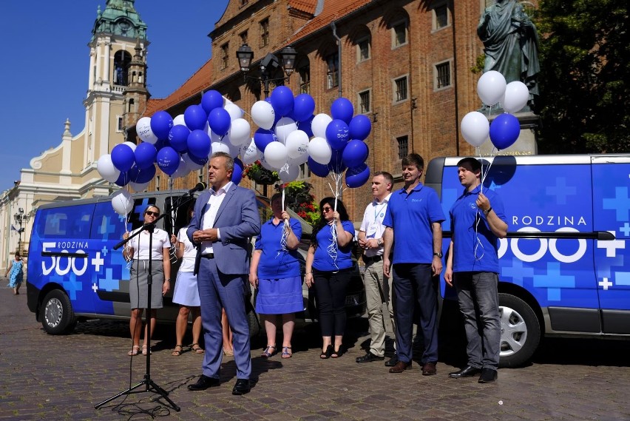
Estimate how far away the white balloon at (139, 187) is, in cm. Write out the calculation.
Edge pixels: (128, 183), (148, 184)
True span across the view ~ 30.8 cm
Span in pixels = sqrt((148 - 128)**2 + (184 - 183)**2) = 20 px
Focal length ~ 600 px
Depth = focal length * true span / span in pixels = 600 * 30.8 / 20 = 924.0 cm
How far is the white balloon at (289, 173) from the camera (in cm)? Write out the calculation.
Edge pixels: (278, 172), (299, 172)
True span across the view ~ 30.7 cm
Span in pixels = 299 - 278 = 21 px
Depth = focal length * true span / span in pixels = 600 * 30.7 / 21 = 877.1 cm
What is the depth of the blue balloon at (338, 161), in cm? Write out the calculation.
Edge pixels: (337, 150), (336, 173)
True span across the view ~ 32.4 cm
Span in pixels = sqrt((337 - 336)**2 + (173 - 150)**2) = 23 px
Depth = focal length * true span / span in pixels = 600 * 32.4 / 23 = 845.2 cm
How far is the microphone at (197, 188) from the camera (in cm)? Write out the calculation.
Edge pixels: (188, 192), (206, 183)
True span across the view ~ 18.5 cm
Span in pixels = sqrt((206 - 188)**2 + (192 - 183)**2) = 20 px
Depth = focal length * true span / span in pixels = 600 * 18.5 / 20 = 555.0 cm
